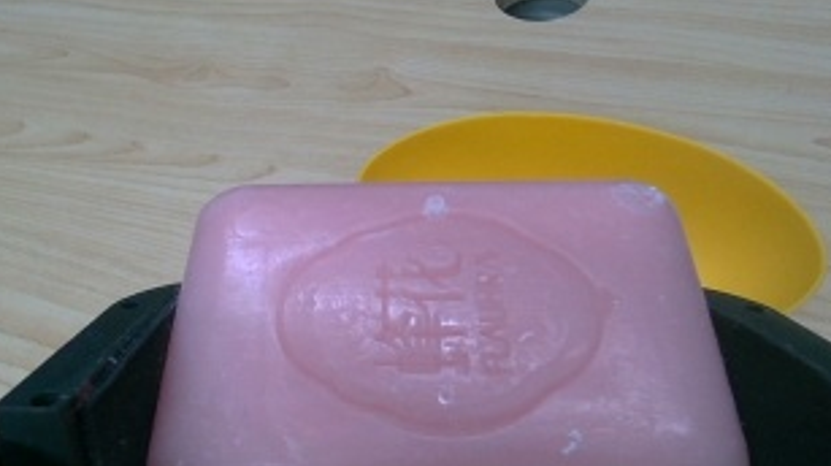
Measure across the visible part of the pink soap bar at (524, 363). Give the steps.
Actual size: about 7.2 cm
Opposite edges: (169, 363), (721, 363)
Size in the image = 721 - 169 = 552 px
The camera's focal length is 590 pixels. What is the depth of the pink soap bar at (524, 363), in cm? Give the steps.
Distance = focal length * actual size / size in the image = 590 * 7.2 / 552 = 7.7 cm
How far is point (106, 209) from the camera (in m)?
0.280
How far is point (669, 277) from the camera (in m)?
0.079
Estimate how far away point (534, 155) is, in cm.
19.2
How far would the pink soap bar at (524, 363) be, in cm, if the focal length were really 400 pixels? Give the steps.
Distance = focal length * actual size / size in the image = 400 * 7.2 / 552 = 5.2 cm
